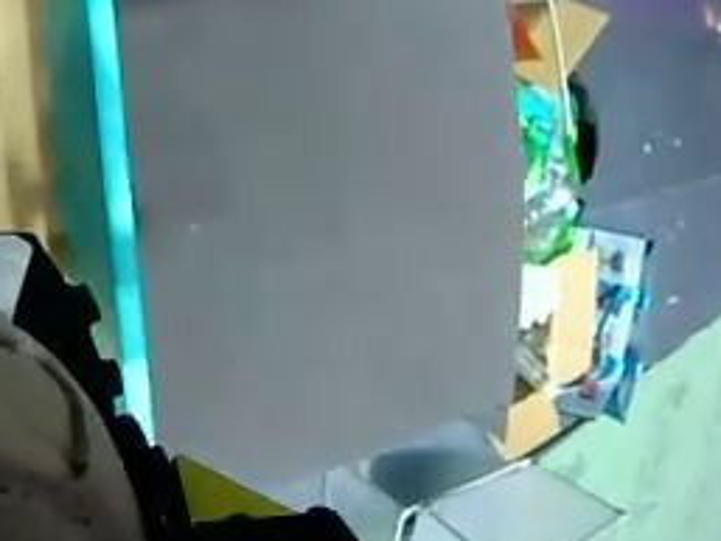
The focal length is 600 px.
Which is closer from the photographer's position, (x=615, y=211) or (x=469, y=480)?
(x=469, y=480)

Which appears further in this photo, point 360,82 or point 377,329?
point 377,329

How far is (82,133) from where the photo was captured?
0.643ft

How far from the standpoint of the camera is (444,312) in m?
0.46

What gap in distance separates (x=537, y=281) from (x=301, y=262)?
3.593 ft

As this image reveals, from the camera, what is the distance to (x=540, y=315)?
1.40 metres

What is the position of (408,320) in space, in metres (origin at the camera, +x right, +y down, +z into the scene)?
(0.036, 0.036, 0.438)

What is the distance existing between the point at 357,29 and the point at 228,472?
12.08 inches

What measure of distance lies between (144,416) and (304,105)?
233mm

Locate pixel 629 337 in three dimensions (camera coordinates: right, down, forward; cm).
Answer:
(75.8, 18.1, 150.8)

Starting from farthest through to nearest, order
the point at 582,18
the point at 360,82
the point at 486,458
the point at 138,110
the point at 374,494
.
the point at 486,458 → the point at 374,494 → the point at 582,18 → the point at 360,82 → the point at 138,110

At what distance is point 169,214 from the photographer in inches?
12.75

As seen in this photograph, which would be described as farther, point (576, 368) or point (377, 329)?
point (576, 368)

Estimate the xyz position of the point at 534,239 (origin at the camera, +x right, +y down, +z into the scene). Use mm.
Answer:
(333, -53, 1087)

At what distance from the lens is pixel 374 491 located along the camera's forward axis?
3.894 feet

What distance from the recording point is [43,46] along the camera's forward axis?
26.2cm

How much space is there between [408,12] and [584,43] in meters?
0.80

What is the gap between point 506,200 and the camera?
1.577ft

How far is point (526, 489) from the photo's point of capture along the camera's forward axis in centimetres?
125.4

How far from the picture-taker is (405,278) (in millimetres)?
430

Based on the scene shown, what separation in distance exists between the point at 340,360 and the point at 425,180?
139mm

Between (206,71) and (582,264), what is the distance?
132.7cm

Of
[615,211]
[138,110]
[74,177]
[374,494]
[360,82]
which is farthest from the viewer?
[615,211]
